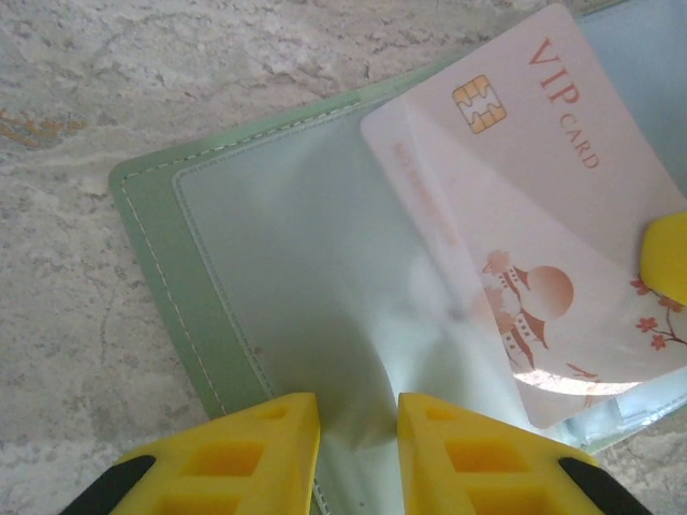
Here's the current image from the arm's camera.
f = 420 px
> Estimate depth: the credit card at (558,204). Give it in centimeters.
9.5
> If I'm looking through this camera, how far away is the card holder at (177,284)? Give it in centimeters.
9.3
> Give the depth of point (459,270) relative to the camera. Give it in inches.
3.8
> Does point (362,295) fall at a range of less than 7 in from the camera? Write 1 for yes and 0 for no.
1
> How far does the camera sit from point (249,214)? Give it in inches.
3.7
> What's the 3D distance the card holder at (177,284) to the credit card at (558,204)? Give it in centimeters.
8.7
